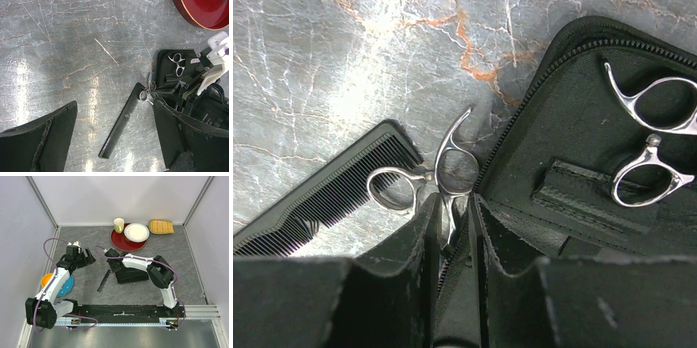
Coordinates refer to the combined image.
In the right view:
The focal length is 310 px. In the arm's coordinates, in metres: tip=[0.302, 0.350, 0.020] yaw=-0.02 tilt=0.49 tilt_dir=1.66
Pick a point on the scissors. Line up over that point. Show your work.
Scissors: pixel (437, 176)
Where the gripper would land: (456, 193)
Error right in the picture ≈ -0.009 m
Error up in the picture ≈ 0.010 m
Picture right, in the arm's axes = (cos(yaw), sin(yaw)) = (cos(-0.02), sin(-0.02)) = (1.000, -0.020)
Picture up, in the arm's axes = (-sin(yaw), cos(yaw)) = (0.020, 1.000)
Move = error right * picture right + error up * picture up = -0.009 * (1.000, -0.020) + 0.010 * (0.020, 1.000) = (-0.009, 0.010) m
New position = tip + move = (0.302, 0.350) + (-0.009, 0.010) = (0.293, 0.360) m
Distance to move = sqrt((-0.009)^2 + 0.010^2) = 0.013 m
Lined up to begin with (within 0.02 m)? 0.013 < 0.02, so yes
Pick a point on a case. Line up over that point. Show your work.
Case: pixel (565, 116)
Where the gripper would land: (456, 193)
Error right in the picture ≈ 0.046 m
Error up in the picture ≈ 0.042 m
Picture right, in the arm's axes = (cos(yaw), sin(yaw)) = (cos(-0.02), sin(-0.02)) = (1.000, -0.020)
Picture up, in the arm's axes = (-sin(yaw), cos(yaw)) = (0.020, 1.000)
Move = error right * picture right + error up * picture up = 0.046 * (1.000, -0.020) + 0.042 * (0.020, 1.000) = (0.047, 0.041) m
New position = tip + move = (0.302, 0.350) + (0.047, 0.041) = (0.349, 0.391) m
Distance to move = sqrt(0.047^2 + 0.041^2) = 0.062 m
Lined up to begin with (within 0.02 m)? 0.062 >= 0.02, so no
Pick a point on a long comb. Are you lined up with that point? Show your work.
Long comb: pixel (317, 196)
Where the gripper would land: (456, 193)
Error right in the picture ≈ -0.072 m
Error up in the picture ≈ -0.003 m
Picture right, in the arm's axes = (cos(yaw), sin(yaw)) = (cos(-0.02), sin(-0.02)) = (1.000, -0.020)
Picture up, in the arm's axes = (-sin(yaw), cos(yaw)) = (0.020, 1.000)
Move = error right * picture right + error up * picture up = -0.072 * (1.000, -0.020) + (-0.003) * (0.020, 1.000) = (-0.072, -0.002) m
New position = tip + move = (0.302, 0.350) + (-0.072, -0.002) = (0.230, 0.348) m
Distance to move = sqrt((-0.072)^2 + (-0.002)^2) = 0.072 m
Lined up (within 0.02 m)? 0.072 >= 0.02, so no
